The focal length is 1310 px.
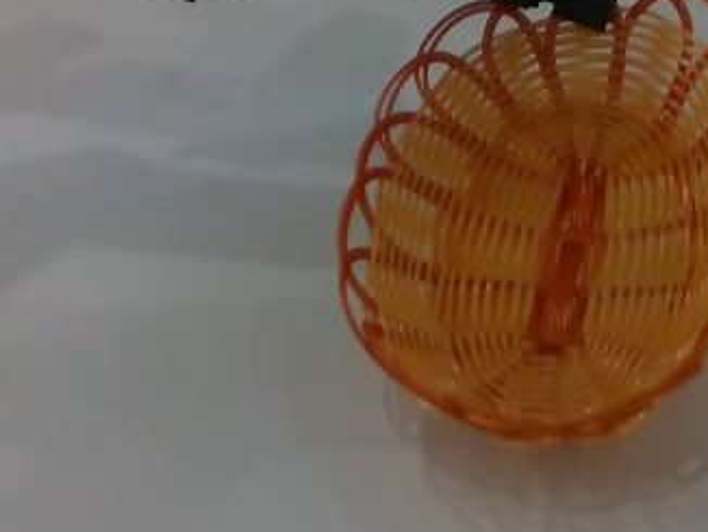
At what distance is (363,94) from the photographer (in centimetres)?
59.2

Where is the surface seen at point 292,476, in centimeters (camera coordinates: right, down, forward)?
(-1.8, 6.1, 38.0)

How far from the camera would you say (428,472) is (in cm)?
37.7

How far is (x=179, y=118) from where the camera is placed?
58.6 centimetres

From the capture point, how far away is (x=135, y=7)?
703 millimetres

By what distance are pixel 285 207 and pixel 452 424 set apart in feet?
0.490

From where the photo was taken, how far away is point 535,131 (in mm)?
436

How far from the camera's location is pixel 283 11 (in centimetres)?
68.5

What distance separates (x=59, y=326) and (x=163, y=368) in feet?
0.156

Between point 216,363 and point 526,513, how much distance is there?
0.398 ft

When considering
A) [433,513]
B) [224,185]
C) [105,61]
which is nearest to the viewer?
[433,513]

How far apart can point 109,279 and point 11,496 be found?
11.4 centimetres

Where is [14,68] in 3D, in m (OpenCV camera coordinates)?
(-0.164, -0.096, 0.647)

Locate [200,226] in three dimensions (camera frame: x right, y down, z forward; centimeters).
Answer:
(-5.8, -1.5, 50.5)

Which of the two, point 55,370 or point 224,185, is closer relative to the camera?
point 55,370

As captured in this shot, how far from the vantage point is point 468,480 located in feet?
1.220

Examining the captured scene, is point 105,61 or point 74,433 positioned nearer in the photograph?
point 74,433

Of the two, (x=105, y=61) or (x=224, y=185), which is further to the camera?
(x=105, y=61)

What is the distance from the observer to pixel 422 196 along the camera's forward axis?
1.392 ft

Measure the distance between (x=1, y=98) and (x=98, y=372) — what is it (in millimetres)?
233

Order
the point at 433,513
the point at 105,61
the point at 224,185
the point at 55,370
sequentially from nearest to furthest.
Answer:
the point at 433,513 < the point at 55,370 < the point at 224,185 < the point at 105,61

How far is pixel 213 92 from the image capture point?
608 millimetres

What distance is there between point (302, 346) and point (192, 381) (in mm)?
38
